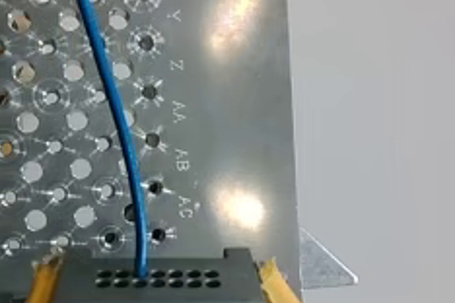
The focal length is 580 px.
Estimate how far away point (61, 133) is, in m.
0.239
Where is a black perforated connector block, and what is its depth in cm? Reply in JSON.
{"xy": [197, 302], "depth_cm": 10.8}
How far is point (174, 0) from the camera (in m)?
0.243
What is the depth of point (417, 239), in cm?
28.1
